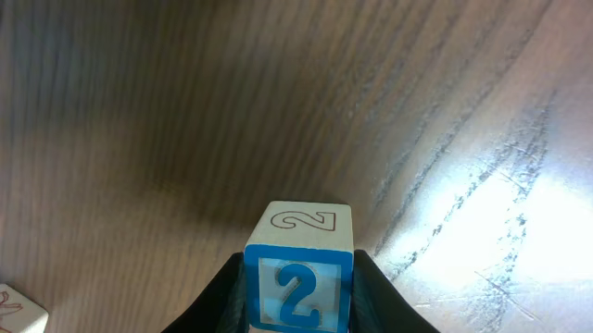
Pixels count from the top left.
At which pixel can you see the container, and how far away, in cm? Not visible.
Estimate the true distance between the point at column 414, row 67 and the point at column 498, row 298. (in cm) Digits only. 8.6
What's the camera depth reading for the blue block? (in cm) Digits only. 8.0
